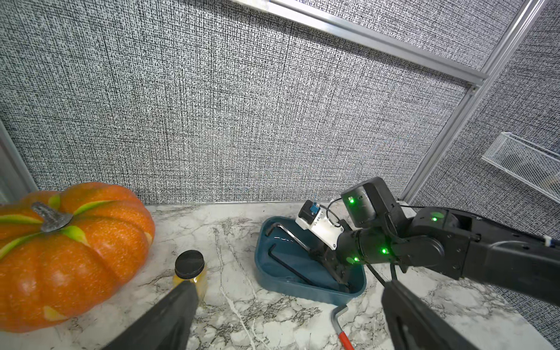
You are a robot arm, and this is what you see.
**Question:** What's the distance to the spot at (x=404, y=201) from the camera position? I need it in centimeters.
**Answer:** 86.2 centimeters.

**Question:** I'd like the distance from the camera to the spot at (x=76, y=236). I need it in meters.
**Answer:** 0.283 meters.

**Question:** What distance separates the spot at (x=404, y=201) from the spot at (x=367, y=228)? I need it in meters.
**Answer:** 0.687 meters.

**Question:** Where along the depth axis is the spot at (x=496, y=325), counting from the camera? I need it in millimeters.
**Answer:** 466 millimeters.

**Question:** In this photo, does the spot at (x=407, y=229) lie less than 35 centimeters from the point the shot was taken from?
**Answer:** Yes.

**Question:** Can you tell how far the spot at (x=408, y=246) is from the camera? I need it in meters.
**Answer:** 0.249 meters.

